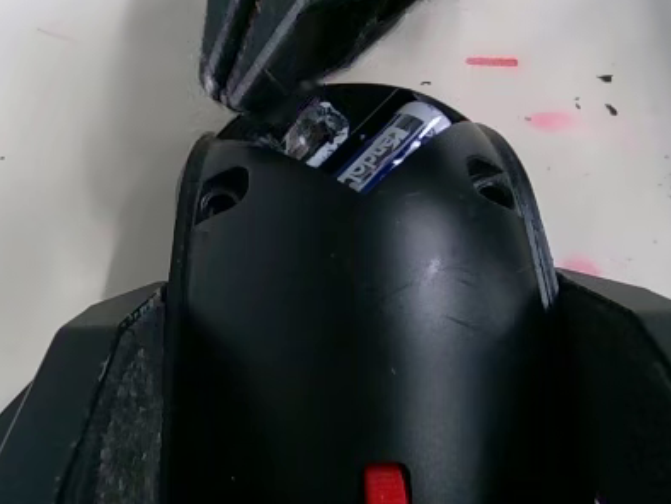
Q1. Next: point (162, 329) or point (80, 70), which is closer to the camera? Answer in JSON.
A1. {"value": "point (162, 329)"}

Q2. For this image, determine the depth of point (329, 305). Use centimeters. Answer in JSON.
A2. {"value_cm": 8.8}

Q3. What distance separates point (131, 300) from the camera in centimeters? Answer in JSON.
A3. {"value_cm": 8.5}

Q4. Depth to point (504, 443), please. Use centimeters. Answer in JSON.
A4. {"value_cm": 8.2}

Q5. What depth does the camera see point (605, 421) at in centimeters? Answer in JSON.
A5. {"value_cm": 8.1}

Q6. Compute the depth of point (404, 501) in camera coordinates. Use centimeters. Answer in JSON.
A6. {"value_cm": 7.4}

